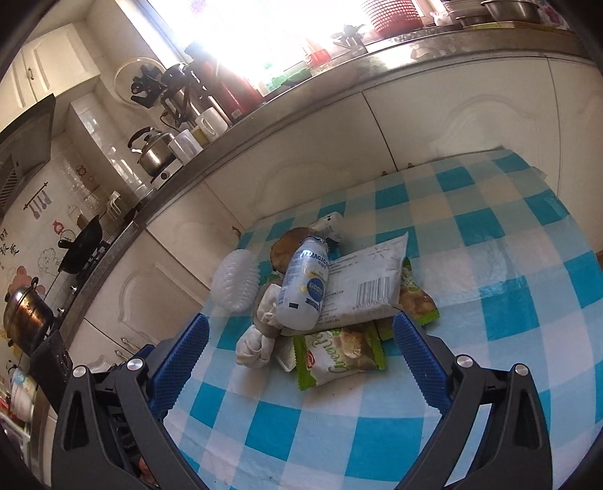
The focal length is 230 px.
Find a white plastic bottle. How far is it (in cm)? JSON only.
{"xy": [304, 285], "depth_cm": 21.0}
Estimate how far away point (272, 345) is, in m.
0.229
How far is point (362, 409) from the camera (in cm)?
15.7
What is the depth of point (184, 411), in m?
0.236
